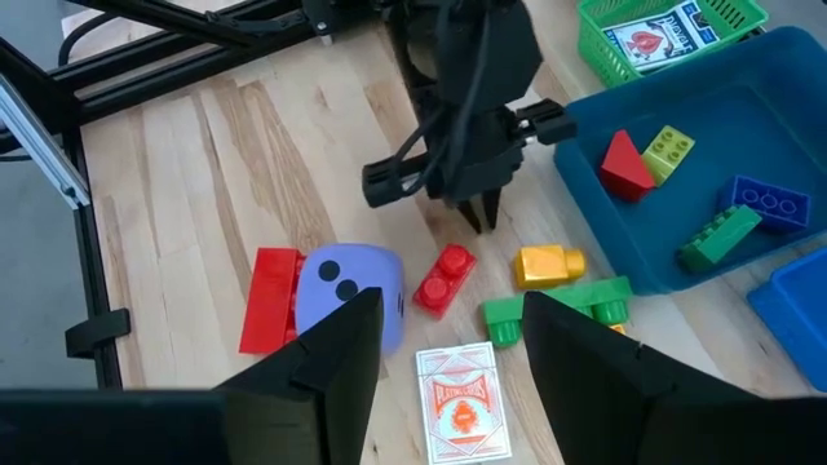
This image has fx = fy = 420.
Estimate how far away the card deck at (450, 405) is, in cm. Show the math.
Actual size ≈ 6.7 cm
Endpoints: (421, 410), (502, 399)
Size in pixels = √((502 - 421)² + (410 - 399)²) = 82 px
Distance = focal length × actual size / size in pixels = 420 × 6.7 / 82 = 34.3 cm
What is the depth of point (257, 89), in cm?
49.0
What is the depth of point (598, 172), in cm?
42.2
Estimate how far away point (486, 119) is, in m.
0.285
